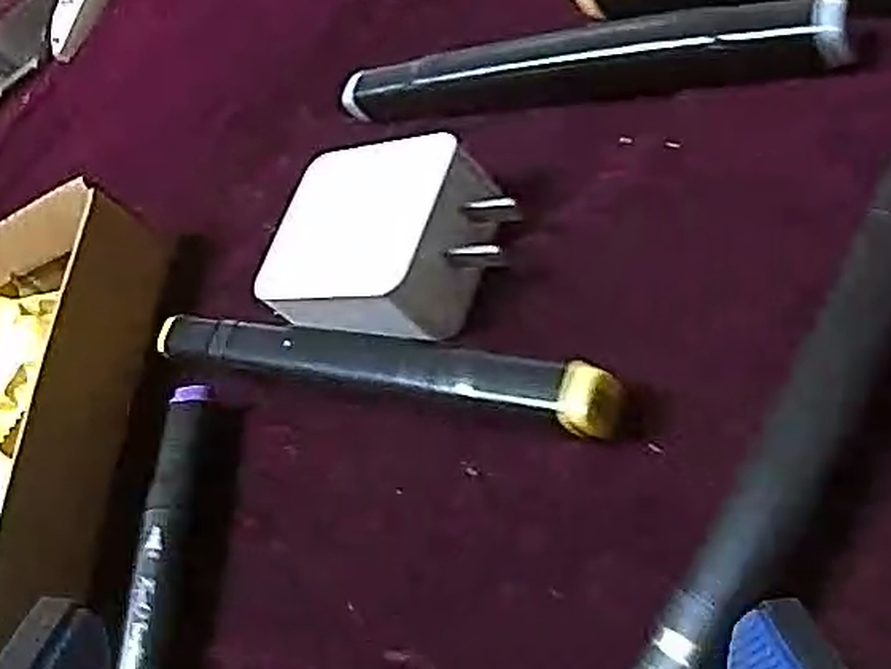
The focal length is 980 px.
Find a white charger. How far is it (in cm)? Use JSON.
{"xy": [384, 231], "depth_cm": 21.6}
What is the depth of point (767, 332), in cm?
17.2
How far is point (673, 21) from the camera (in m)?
0.202
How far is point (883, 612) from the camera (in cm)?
13.6
